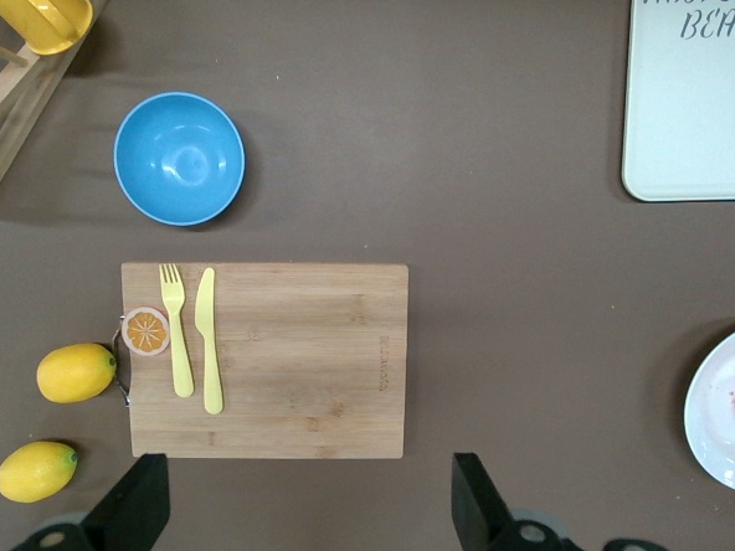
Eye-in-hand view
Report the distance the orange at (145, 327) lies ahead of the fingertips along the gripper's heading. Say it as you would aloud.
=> thirty-nine centimetres
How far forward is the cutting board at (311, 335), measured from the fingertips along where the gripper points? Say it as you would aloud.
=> forty centimetres
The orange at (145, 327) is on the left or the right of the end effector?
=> left
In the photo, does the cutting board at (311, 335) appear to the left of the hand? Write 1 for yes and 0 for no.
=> 1
